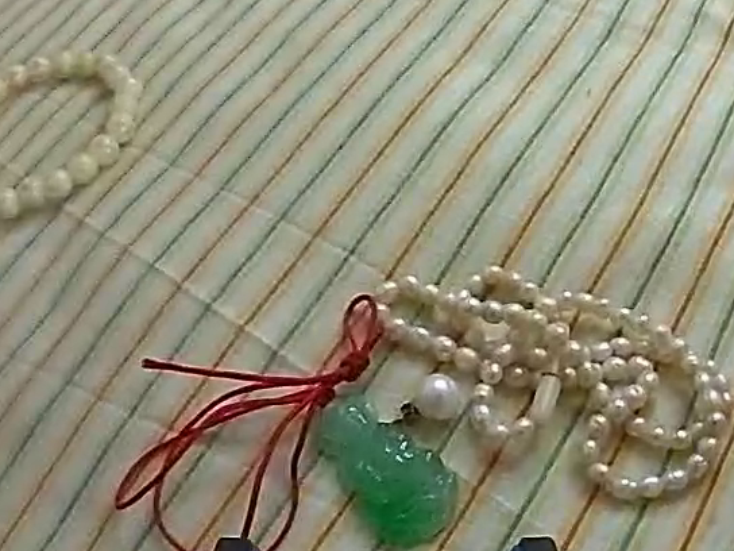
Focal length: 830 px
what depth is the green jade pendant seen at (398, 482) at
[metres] About 0.143 metres.
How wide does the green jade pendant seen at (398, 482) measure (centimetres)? It's about 1.5 centimetres across.
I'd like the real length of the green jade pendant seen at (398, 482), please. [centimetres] It's 3.1 centimetres long.
